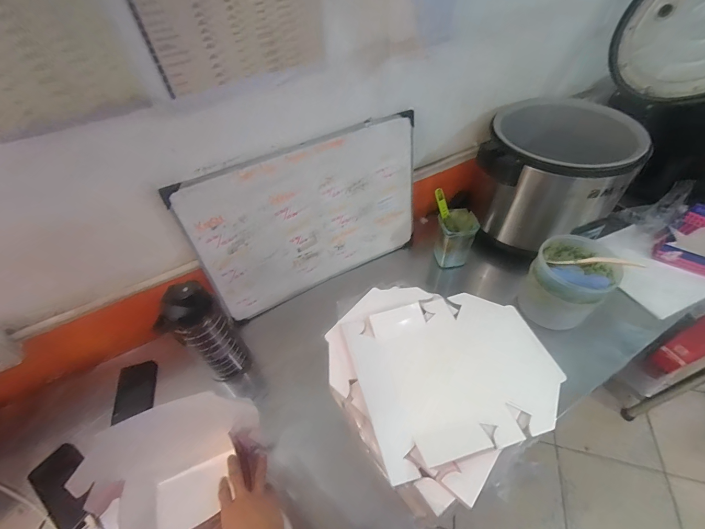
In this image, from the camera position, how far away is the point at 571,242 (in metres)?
0.807

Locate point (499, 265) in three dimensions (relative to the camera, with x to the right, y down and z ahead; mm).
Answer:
(518, 3, 1147)

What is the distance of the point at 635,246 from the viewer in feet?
3.184

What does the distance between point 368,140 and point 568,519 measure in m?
1.544

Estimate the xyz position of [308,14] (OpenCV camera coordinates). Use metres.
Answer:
(-0.076, -0.433, 0.563)

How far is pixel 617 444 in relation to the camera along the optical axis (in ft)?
4.564

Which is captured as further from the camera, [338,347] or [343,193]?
[343,193]

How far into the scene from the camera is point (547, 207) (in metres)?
0.895

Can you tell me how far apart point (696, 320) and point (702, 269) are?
900mm

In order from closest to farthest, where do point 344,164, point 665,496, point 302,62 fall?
1. point 302,62
2. point 344,164
3. point 665,496

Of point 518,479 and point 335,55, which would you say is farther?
point 518,479

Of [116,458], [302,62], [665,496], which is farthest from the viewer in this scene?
[665,496]

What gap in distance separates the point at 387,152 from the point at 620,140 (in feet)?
2.111

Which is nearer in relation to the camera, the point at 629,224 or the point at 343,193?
the point at 343,193

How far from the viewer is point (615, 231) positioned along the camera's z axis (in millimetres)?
1041

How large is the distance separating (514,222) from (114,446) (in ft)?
3.447

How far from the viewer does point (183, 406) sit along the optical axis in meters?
0.531

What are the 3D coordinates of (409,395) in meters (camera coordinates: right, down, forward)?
(0.103, 0.237, 0.588)

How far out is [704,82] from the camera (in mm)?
744

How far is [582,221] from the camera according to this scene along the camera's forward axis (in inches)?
34.58

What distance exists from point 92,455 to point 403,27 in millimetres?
922

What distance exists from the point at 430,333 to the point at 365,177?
1.361ft

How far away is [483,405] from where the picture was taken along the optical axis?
0.556 meters
